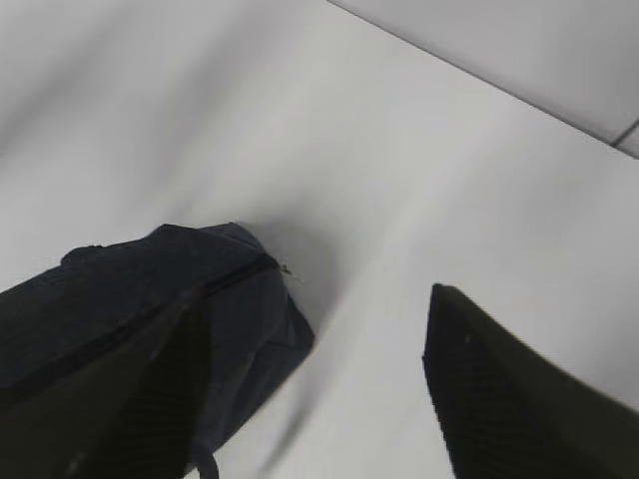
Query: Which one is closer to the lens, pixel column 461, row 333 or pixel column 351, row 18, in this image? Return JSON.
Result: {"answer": "pixel column 461, row 333"}
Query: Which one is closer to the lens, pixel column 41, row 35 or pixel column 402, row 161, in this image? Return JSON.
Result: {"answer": "pixel column 402, row 161"}
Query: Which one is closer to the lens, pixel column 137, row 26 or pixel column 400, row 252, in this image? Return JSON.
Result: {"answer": "pixel column 400, row 252"}
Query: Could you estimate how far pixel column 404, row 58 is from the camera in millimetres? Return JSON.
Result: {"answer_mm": 455}
